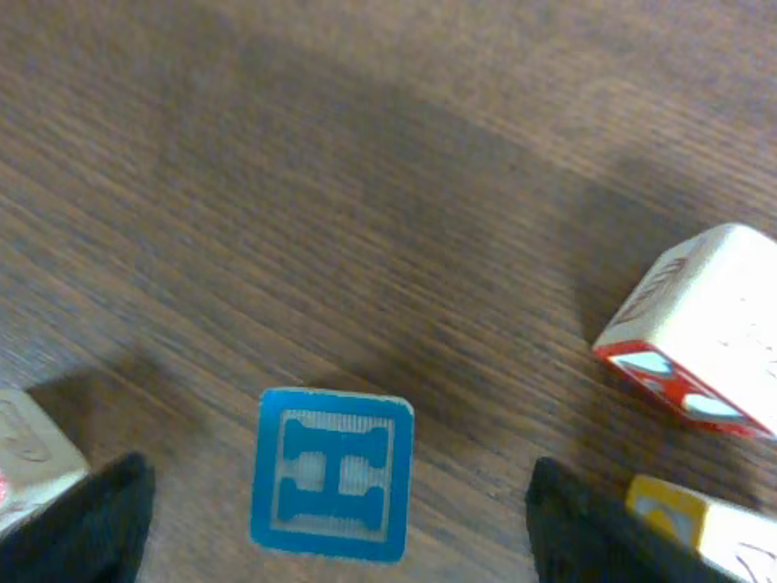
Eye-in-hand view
1. How far does the block at <335, 436> sit from the gripper fingertips in centimeters?
0.9 centimetres
